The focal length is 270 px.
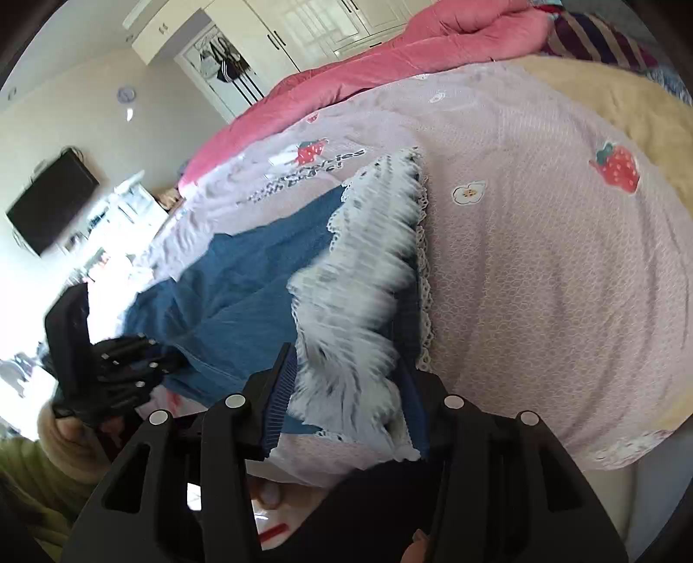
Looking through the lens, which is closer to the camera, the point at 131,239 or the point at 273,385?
the point at 273,385

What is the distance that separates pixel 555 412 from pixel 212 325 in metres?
0.258

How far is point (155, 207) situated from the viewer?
5.144 feet

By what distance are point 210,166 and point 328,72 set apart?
56.3cm

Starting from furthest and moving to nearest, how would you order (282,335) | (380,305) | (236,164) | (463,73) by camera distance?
1. (236,164)
2. (463,73)
3. (282,335)
4. (380,305)

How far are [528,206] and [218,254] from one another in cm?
31.8

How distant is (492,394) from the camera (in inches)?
4.29

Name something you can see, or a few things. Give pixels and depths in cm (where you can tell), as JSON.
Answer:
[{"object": "frilly white lace hem", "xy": [360, 277]}, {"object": "strawberry-print bed", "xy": [542, 282], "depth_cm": 11.6}]

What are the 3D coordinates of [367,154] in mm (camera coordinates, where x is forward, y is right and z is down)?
(318, 32, -171)

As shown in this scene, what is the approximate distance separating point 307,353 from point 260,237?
171mm

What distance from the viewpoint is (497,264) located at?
13.6cm

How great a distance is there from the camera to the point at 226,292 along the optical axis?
0.243 meters

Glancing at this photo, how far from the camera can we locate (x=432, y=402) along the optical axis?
79 mm

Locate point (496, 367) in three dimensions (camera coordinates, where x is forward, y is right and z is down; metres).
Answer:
(0.113, 0.076, 0.041)

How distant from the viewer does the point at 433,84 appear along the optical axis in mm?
386

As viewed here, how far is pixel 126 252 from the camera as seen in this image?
134.1cm

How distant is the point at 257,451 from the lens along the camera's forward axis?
0.201 ft

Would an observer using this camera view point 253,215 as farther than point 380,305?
Yes
